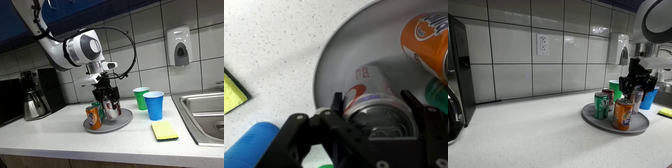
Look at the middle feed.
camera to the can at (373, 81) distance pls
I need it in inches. 6.5
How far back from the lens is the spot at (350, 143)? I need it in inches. 3.4
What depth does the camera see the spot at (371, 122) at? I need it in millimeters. 128
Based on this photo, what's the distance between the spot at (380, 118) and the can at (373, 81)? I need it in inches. 1.8
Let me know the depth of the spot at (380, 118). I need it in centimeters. 12.8
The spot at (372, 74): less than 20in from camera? Yes
